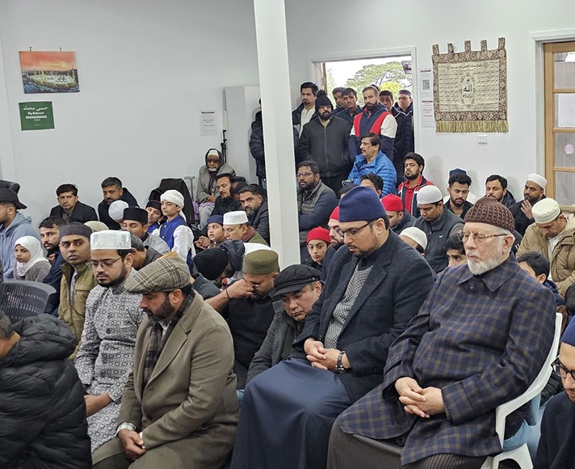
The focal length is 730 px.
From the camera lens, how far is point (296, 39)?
9459mm

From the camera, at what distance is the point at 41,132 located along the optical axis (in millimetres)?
7731

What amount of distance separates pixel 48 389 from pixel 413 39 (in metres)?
6.48

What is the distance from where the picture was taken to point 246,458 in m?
3.02

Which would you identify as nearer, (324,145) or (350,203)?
(350,203)

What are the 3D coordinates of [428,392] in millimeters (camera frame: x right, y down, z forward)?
(488, 547, 2539)

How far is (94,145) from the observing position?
810 centimetres

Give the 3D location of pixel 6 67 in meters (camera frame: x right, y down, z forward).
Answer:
(-2.87, -1.70, 7.40)

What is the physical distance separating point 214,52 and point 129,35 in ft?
3.97

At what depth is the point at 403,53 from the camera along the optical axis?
8344mm

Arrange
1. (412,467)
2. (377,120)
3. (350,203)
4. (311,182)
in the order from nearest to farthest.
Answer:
(412,467), (350,203), (311,182), (377,120)

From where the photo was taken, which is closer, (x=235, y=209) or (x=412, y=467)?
(x=412, y=467)

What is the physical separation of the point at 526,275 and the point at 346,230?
29.0 inches

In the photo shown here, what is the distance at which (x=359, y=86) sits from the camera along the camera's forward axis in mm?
11379

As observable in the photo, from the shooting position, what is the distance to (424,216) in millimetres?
5291

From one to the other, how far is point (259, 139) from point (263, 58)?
384 cm

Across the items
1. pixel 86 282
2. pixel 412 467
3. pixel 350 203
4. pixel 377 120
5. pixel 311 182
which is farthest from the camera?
pixel 377 120

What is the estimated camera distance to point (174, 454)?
10.5 ft

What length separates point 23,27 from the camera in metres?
7.46

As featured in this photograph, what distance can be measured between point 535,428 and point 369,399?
0.77 m

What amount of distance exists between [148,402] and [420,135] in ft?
19.3

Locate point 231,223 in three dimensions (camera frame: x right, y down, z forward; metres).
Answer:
(-0.39, -0.08, 5.02)

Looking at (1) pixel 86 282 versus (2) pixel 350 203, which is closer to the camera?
(2) pixel 350 203
